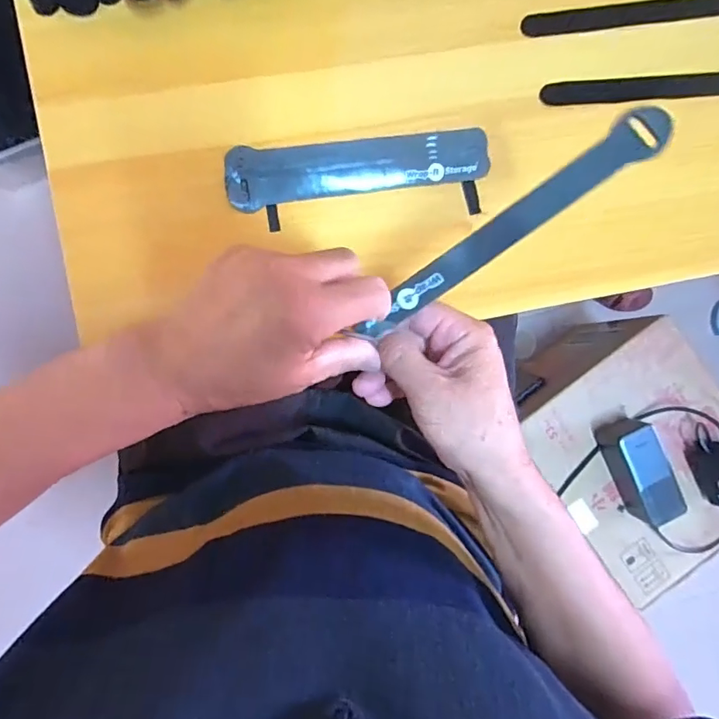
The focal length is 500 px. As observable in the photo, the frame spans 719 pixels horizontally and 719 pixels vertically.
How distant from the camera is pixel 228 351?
245mm

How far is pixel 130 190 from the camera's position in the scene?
359 millimetres

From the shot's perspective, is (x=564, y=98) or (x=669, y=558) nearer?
(x=564, y=98)

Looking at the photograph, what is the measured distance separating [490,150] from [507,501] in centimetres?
26.9

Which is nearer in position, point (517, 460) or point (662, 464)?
point (517, 460)

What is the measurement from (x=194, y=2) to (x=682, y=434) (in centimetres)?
75.7

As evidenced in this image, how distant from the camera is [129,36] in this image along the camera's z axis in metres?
0.37

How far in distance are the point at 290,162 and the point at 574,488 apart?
56.2 cm

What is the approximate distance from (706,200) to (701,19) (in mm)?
148

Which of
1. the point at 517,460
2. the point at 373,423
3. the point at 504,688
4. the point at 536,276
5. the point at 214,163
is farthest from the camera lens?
the point at 373,423

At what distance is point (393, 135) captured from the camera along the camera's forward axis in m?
0.39

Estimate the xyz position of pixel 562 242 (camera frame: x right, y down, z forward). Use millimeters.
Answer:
(169, -98, 422)

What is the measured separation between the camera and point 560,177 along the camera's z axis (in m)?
0.28

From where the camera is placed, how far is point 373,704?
214 millimetres

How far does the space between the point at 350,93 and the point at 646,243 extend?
27.2 centimetres

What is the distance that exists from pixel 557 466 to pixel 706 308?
0.53m

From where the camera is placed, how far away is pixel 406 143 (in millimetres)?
392

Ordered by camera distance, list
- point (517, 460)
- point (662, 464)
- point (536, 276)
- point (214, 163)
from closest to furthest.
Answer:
point (517, 460)
point (214, 163)
point (536, 276)
point (662, 464)

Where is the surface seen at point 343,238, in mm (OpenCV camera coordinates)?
(-13, -95, 388)

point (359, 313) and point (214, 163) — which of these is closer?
point (359, 313)

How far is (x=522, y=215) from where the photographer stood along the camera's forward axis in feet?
0.95

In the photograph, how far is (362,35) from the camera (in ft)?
1.31

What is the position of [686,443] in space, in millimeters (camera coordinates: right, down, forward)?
(448, 115, 702)
